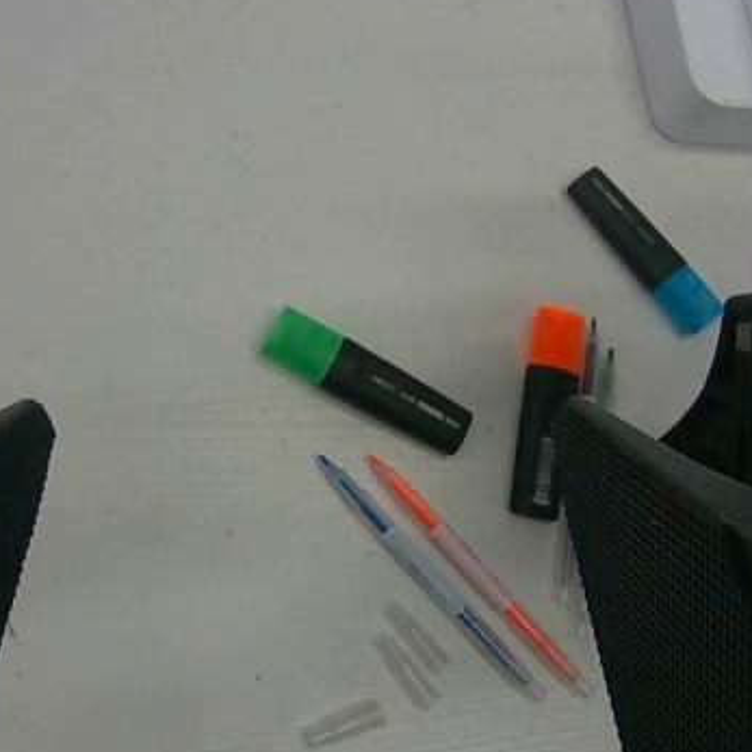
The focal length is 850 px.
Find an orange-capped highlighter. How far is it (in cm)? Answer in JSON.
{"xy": [558, 328], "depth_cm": 42.3}
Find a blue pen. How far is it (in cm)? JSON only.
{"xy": [399, 545], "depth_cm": 38.2}
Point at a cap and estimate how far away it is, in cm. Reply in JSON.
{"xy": [304, 347], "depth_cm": 39.1}
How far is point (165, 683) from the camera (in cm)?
34.9
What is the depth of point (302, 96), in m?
0.453
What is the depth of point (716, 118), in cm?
47.1
